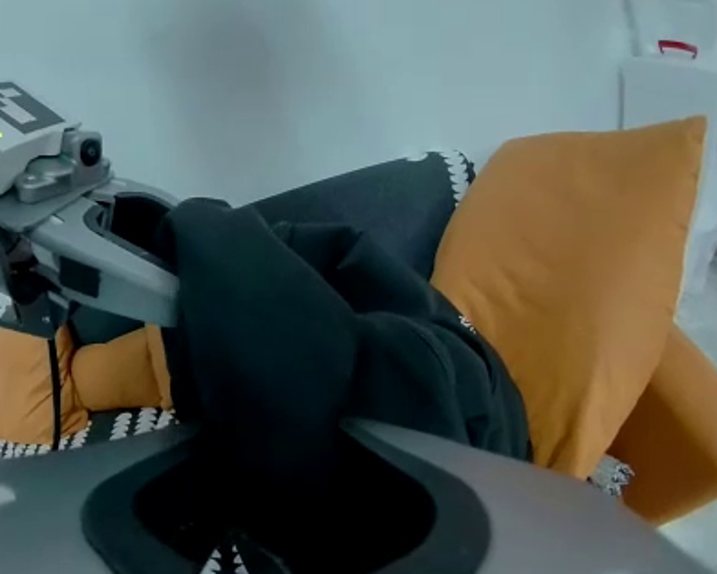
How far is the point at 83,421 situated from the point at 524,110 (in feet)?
4.336

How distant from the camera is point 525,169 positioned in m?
0.431

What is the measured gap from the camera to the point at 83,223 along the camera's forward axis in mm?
96

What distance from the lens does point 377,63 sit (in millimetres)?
439

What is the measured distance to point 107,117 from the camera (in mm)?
336

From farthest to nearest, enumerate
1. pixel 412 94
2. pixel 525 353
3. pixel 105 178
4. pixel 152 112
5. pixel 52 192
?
1. pixel 412 94
2. pixel 152 112
3. pixel 525 353
4. pixel 105 178
5. pixel 52 192

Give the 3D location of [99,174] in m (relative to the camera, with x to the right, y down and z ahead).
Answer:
(-0.166, -0.077, 0.124)

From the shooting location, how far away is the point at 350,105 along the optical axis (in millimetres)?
469

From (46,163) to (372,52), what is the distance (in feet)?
1.761

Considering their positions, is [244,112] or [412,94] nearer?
[244,112]

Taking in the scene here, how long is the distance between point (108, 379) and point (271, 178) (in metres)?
0.613

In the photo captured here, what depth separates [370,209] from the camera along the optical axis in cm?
53.4

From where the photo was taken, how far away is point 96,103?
0.313m

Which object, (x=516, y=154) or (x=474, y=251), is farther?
(x=516, y=154)

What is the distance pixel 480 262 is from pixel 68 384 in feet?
3.088

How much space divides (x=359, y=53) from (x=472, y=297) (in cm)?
45.6

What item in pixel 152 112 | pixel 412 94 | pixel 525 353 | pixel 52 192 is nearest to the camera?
pixel 52 192

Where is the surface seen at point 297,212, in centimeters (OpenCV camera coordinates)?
(-11.6, -14.5, 52.0)

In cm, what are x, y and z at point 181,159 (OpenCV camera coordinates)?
(-32.7, -25.0, 43.1)

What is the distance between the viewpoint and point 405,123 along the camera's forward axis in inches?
20.22

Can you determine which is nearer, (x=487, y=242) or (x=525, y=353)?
(x=525, y=353)

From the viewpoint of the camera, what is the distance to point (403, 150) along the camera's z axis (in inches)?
21.32

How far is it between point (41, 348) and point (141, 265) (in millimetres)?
716
